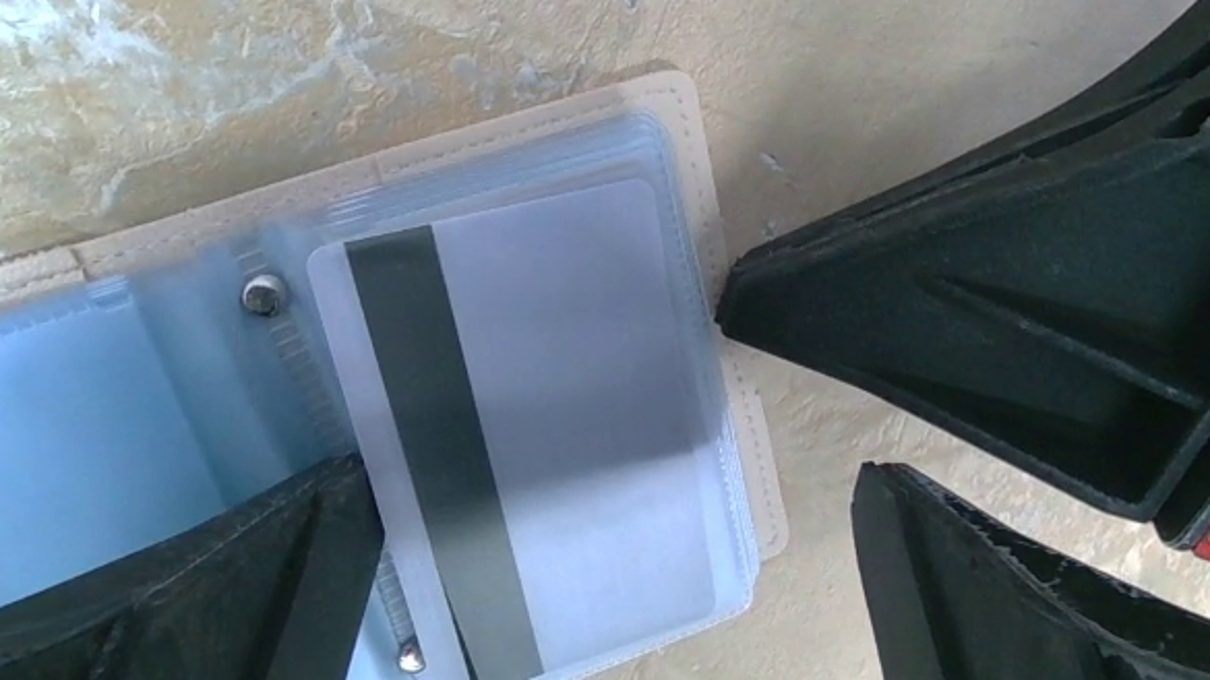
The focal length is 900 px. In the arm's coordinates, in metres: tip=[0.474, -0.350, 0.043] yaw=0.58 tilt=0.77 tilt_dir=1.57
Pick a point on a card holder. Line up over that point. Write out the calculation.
Card holder: pixel (21, 428)
Where the gripper would land: (602, 462)
Error right in the picture ≈ -0.083 m
Error up in the picture ≈ 0.015 m
Picture right, in the arm's axes = (cos(yaw), sin(yaw)) = (cos(0.58), sin(0.58)) = (0.836, 0.548)
Picture up, in the arm's axes = (-sin(yaw), cos(yaw)) = (-0.548, 0.836)
Move = error right · picture right + error up · picture up = -0.083 · (0.836, 0.548) + 0.015 · (-0.548, 0.836) = (-0.078, -0.033) m
Target = tip + move = (0.474, -0.350) + (-0.078, -0.033) = (0.396, -0.383) m
Length of the move = √((-0.078)² + (-0.033)²) = 0.085 m
Lined up before moving (within 0.02 m)? 0.085 ≥ 0.02, so no
